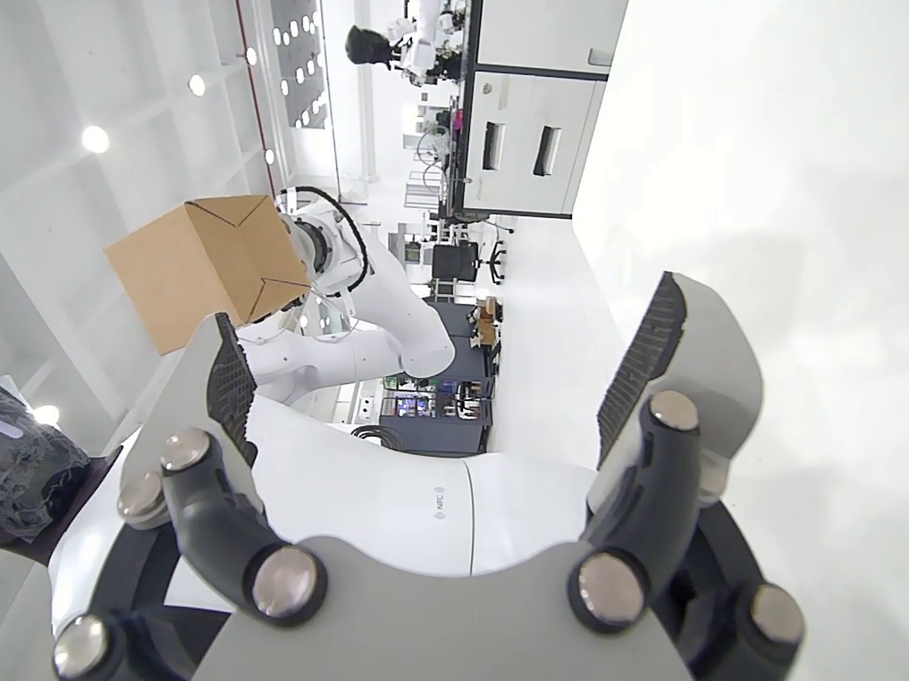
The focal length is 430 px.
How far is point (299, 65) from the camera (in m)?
6.170
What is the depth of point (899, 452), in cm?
21.7
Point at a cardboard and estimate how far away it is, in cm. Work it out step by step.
Location: (214, 254)
Opposite edges: (179, 206), (237, 325)
Apparent size = sqrt((237 - 179)**2 + (325 - 206)**2) = 132 px
True size ~ 7.9 cm
Distance from the camera = focal length * true size / apparent size = 430 * 7.9 / 132 = 25.7 cm
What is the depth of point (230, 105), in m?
5.386
